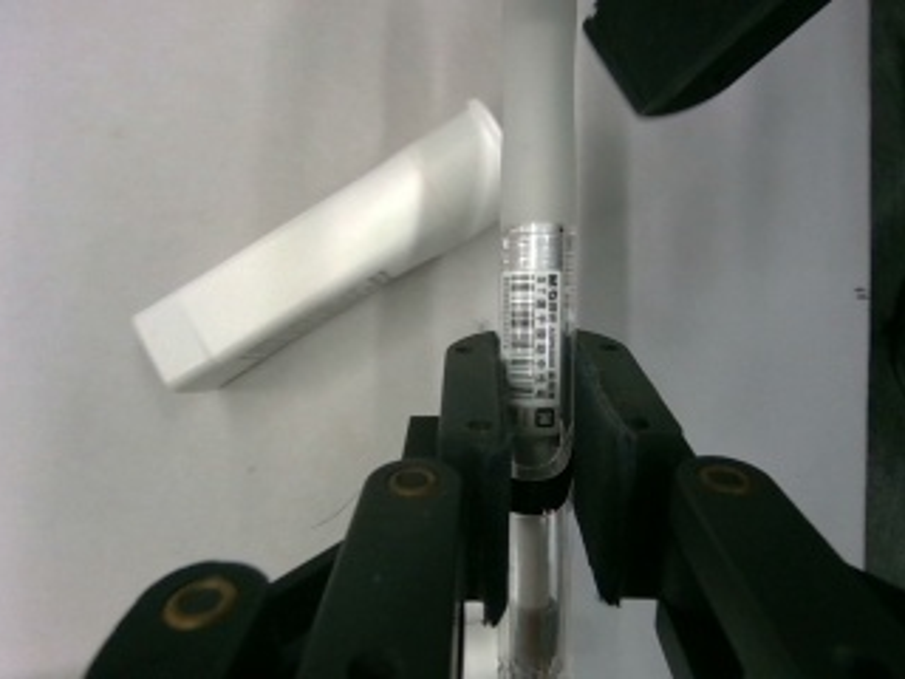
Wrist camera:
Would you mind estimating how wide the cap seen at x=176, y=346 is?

0.4 inches

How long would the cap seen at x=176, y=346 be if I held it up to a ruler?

0.7 inches

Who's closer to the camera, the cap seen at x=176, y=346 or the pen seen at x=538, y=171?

the pen

